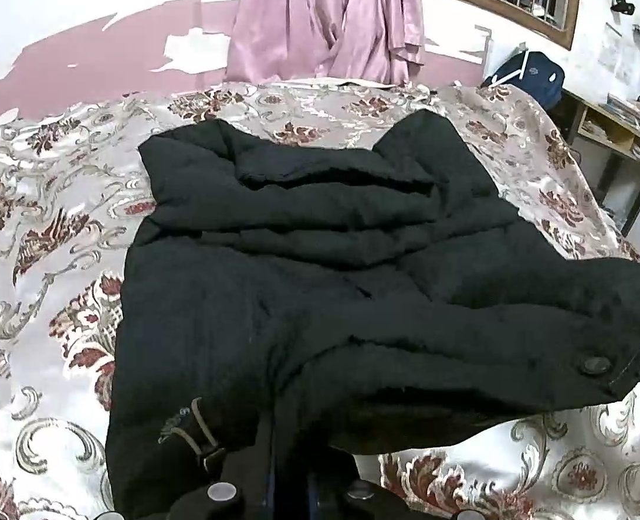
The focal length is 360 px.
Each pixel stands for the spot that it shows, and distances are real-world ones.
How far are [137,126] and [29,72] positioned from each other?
68.2 cm

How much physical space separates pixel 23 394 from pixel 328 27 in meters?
1.28

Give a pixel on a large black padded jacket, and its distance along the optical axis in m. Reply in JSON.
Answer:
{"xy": [322, 273], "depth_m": 0.378}

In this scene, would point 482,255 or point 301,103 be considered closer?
point 482,255

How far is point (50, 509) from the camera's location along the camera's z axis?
0.15 m

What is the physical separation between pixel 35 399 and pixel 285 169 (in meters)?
0.35

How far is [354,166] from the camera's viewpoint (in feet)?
1.43

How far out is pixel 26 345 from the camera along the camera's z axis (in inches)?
9.39

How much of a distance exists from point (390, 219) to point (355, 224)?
4.3cm

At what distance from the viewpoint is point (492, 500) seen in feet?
0.74

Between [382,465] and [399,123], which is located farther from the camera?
[399,123]

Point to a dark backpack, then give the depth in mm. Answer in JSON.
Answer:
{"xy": [524, 74], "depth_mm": 1170}

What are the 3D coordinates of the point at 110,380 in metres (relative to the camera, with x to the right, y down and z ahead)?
(-0.163, 0.088, 0.235)

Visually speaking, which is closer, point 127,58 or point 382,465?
point 382,465

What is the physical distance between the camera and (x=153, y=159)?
435mm

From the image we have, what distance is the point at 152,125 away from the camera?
76.7cm

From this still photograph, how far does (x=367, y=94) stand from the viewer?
41.90 inches

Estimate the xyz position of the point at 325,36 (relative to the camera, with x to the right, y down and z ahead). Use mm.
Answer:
(39, -793, 1094)

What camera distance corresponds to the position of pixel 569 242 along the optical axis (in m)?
0.62
